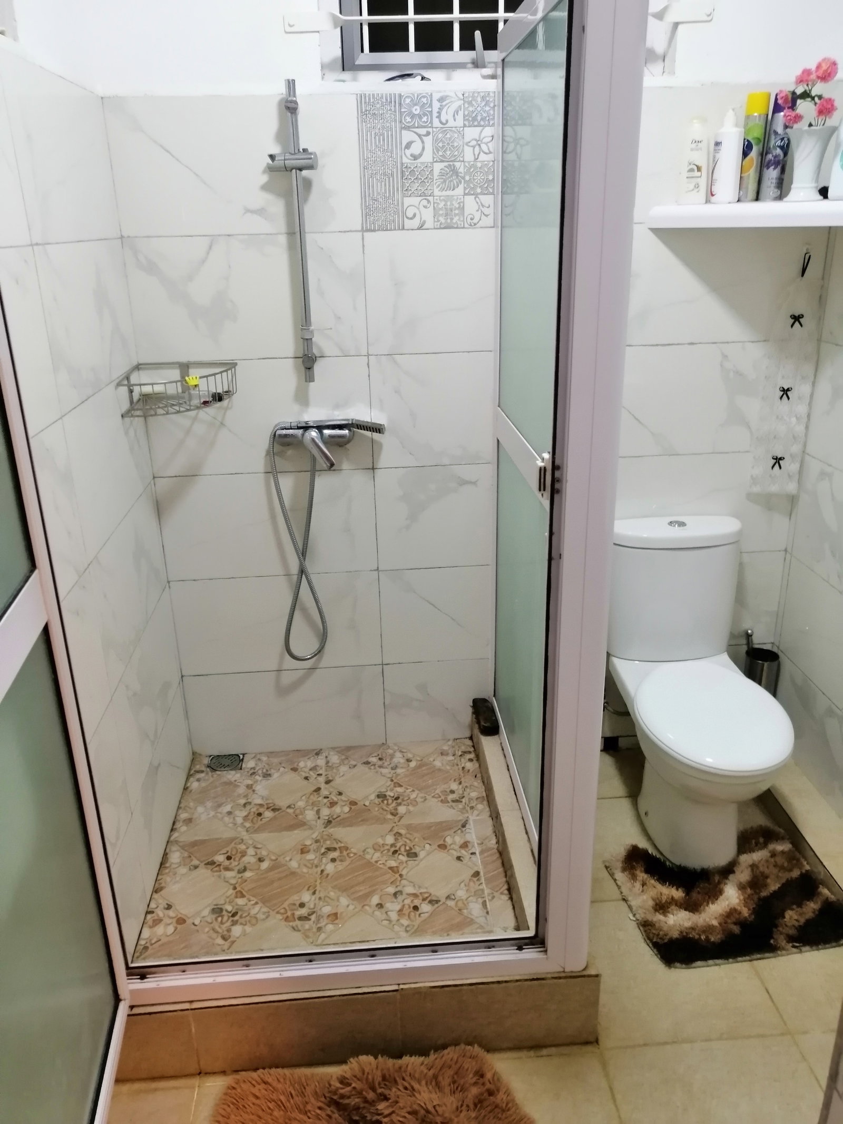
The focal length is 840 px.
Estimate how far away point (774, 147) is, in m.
1.962
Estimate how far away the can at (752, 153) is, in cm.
198.4
